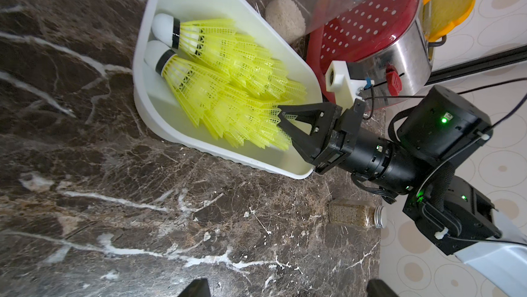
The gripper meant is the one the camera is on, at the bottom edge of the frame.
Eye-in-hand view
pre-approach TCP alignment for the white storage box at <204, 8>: 8.9 cm to the left; 13.8 cm up
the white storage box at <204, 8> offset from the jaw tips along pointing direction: 20.7 cm
